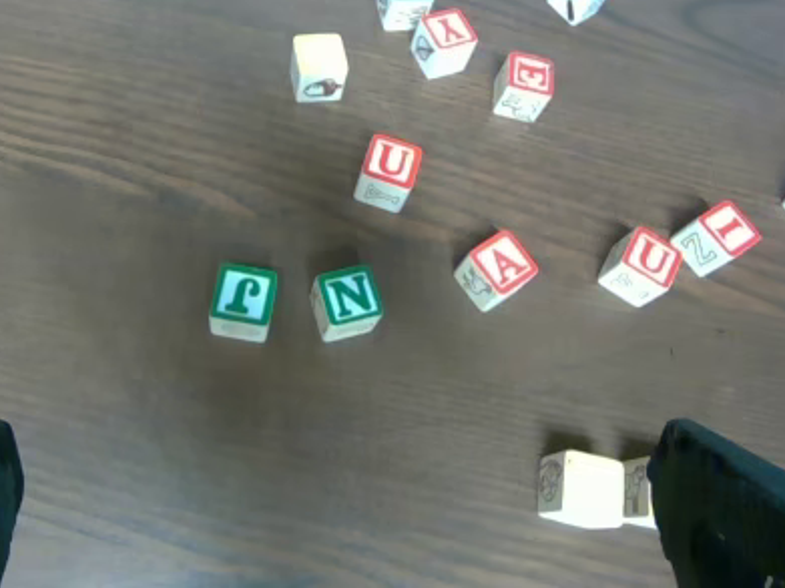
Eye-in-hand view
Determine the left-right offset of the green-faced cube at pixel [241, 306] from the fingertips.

left 1.7 in

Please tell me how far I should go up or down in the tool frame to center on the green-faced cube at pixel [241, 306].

down 4.2 in

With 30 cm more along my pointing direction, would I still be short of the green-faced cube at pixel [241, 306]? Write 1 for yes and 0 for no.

0

